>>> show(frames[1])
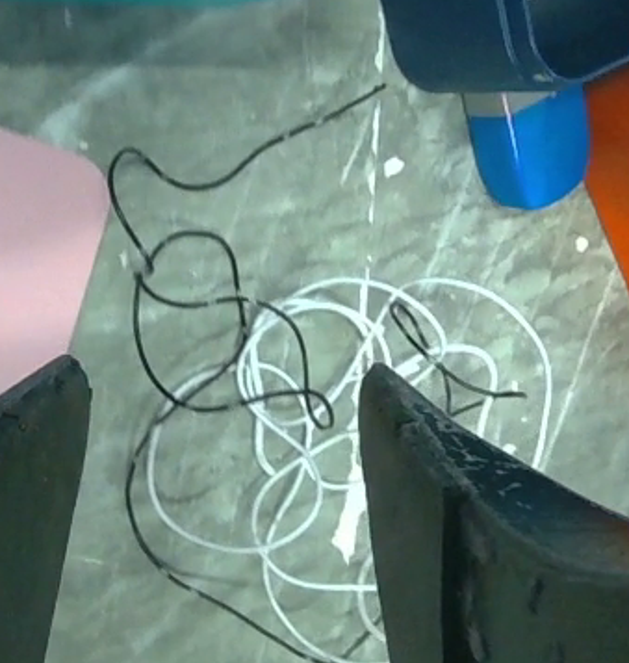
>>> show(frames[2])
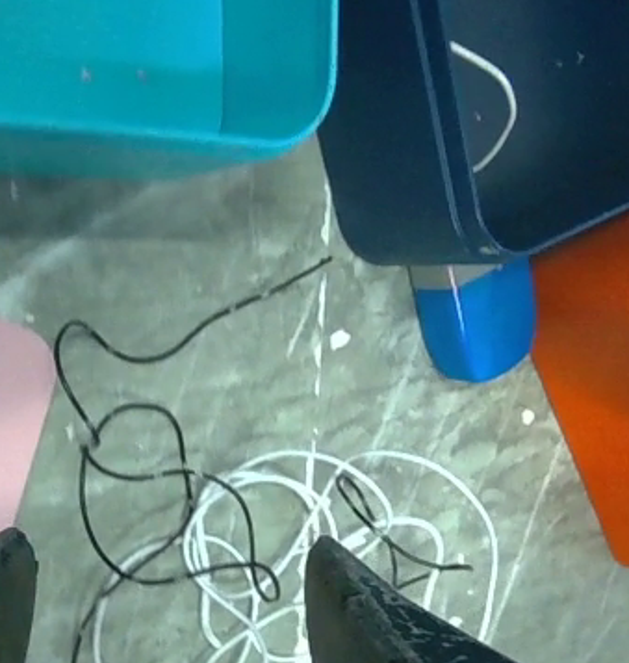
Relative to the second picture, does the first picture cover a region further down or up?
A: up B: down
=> B: down
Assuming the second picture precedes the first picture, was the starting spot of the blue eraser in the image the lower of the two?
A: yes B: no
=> A: yes
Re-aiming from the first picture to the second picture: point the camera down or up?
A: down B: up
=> B: up
